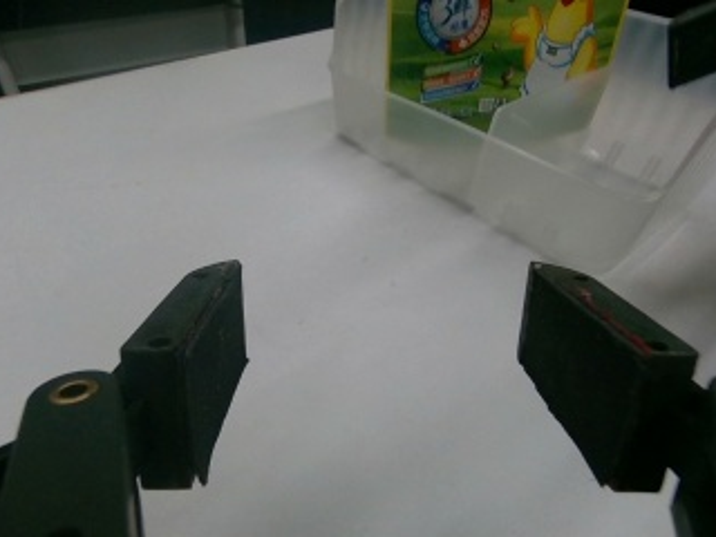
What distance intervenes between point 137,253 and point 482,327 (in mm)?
176

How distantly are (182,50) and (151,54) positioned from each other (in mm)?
107

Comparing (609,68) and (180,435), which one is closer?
(180,435)

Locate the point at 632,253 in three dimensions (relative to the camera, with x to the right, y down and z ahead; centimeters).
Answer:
(15.1, -0.8, 27.3)

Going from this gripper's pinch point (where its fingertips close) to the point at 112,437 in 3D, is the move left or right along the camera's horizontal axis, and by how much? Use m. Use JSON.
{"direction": "left", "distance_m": 0.035}

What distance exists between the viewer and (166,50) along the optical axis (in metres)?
1.60

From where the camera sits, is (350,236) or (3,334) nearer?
(3,334)

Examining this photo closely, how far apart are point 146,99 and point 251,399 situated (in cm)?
30.6

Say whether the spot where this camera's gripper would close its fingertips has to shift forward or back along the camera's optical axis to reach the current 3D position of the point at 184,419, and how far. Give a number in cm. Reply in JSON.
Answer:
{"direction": "back", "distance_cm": 4.5}

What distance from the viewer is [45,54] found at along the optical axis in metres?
1.40

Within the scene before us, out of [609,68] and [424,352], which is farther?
[609,68]

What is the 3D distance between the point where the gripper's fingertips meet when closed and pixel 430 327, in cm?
11.5

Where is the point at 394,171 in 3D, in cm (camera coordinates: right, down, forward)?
(2.4, -6.5, 32.4)

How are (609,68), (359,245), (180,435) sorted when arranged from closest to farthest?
(180,435)
(359,245)
(609,68)

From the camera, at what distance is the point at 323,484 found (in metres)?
0.17

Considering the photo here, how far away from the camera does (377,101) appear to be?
30.2 cm

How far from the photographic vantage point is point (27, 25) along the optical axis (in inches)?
52.65

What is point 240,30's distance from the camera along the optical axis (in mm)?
1673

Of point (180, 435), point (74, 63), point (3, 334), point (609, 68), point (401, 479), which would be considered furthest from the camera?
point (74, 63)

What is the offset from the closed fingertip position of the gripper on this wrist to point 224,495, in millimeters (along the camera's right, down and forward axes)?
(-50, 69, 47)

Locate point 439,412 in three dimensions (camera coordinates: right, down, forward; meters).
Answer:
(0.032, 0.056, 0.191)

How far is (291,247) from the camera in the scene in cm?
25.9

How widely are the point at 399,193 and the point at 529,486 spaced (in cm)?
18.5

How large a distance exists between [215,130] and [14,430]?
0.24 meters

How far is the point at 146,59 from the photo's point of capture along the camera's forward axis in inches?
62.07

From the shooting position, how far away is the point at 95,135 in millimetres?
341

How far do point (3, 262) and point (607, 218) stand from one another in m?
0.30
